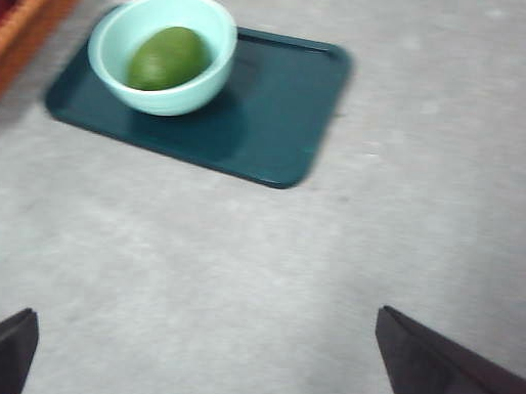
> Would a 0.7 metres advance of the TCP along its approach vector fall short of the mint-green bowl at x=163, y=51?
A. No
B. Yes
A
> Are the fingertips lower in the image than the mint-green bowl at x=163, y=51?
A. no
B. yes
B
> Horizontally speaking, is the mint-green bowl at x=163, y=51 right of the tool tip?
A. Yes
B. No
B
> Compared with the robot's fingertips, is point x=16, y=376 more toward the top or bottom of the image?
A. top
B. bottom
B
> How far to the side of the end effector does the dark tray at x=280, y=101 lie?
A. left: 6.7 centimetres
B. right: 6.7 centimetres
B
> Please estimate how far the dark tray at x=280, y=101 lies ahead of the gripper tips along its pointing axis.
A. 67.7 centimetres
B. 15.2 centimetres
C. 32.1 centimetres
C
